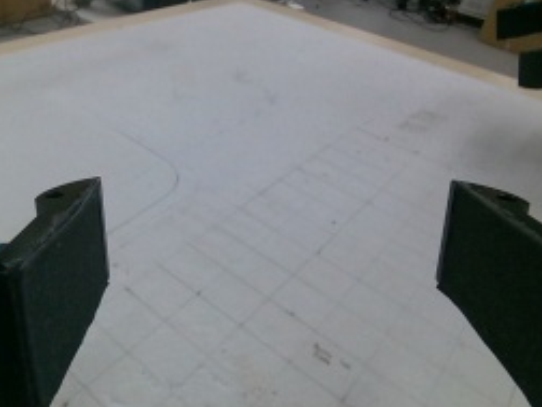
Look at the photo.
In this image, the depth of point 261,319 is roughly 19.7cm.
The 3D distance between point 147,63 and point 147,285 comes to 24.8cm.
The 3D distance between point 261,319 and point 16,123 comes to 20.6cm.
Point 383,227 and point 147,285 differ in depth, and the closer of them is point 147,285.
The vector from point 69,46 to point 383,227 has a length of 31.3cm.
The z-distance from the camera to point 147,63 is 38.7cm.
